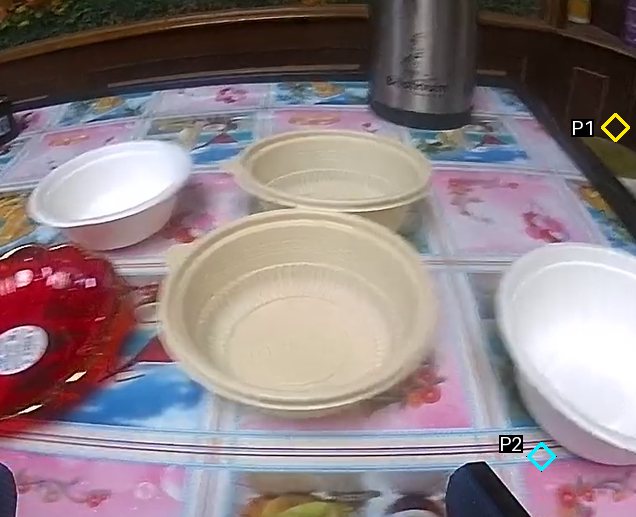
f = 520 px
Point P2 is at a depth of 240 mm.
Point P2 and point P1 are 1372 mm apart.
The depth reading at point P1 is 1286 mm.
